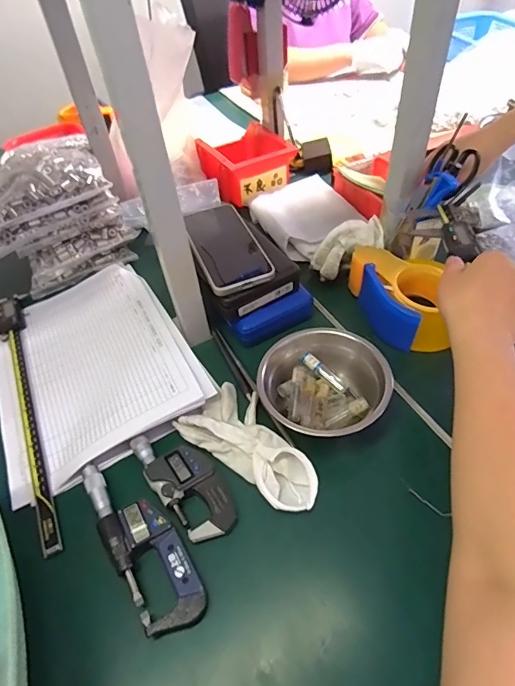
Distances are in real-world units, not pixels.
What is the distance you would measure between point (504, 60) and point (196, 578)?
106.6cm

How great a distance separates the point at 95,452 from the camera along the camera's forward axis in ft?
1.402

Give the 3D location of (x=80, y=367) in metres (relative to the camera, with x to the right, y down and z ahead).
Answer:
(-0.215, 0.030, 0.524)

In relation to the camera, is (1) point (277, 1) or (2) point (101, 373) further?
(1) point (277, 1)

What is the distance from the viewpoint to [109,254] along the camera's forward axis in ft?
2.106

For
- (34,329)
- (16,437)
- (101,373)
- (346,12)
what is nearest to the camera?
(16,437)

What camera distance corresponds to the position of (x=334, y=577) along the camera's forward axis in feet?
2.558

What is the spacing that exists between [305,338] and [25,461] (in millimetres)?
315

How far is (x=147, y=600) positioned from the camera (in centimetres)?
35.2

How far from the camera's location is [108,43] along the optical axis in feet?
1.012

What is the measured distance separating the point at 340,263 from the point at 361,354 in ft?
0.590

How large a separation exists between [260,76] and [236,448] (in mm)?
600

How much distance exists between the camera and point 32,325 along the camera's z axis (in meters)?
0.585

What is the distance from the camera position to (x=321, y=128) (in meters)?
0.905

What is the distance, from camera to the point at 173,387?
18.27 inches

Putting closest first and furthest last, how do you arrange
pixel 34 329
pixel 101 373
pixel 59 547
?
1. pixel 59 547
2. pixel 101 373
3. pixel 34 329

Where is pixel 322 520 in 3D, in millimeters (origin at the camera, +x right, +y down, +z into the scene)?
(125, 340, 827)

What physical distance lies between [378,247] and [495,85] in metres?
0.608

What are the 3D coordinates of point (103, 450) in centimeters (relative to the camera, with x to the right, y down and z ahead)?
(-15.3, 10.6, 42.8)

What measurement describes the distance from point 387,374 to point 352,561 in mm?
515

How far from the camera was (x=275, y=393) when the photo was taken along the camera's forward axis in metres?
0.464

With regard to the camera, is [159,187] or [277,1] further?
[277,1]
